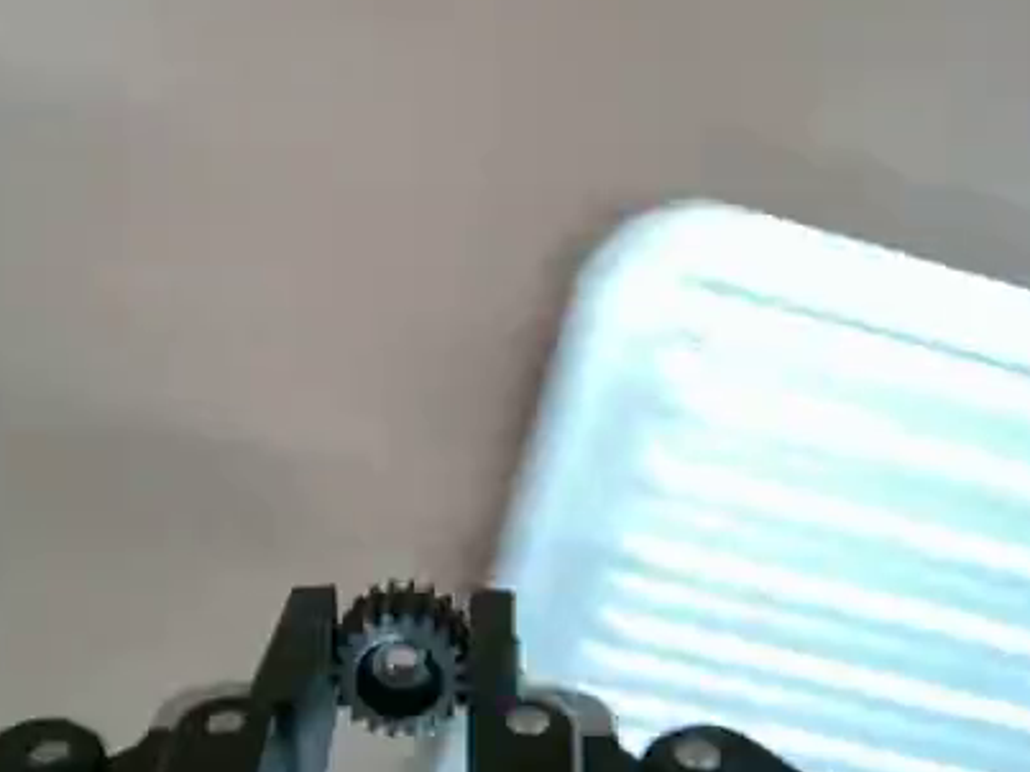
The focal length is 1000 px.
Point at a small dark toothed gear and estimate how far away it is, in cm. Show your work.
Pixel: (399, 637)
Opposite edges: (403, 584), (403, 734)
Span in pixels = 734 - 584 = 150 px
True span ≈ 2.2 cm
Depth = focal length * true span / span in pixels = 1000 * 2.2 / 150 = 14.7 cm
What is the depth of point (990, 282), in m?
0.232
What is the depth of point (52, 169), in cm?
22.8
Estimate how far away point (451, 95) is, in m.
0.230
